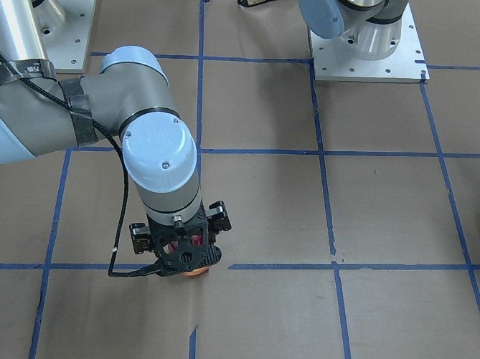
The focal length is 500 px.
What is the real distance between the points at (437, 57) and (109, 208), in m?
0.794
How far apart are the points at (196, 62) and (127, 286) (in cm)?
51.6
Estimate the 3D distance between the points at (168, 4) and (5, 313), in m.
0.763
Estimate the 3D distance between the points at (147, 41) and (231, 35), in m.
0.189
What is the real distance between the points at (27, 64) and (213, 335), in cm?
48.7
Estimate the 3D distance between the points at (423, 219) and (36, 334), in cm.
69.5
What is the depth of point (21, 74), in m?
0.538
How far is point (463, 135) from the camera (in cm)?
102.2
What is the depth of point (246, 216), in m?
0.904
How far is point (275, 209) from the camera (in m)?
0.911
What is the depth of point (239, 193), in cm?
93.0
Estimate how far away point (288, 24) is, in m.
1.153
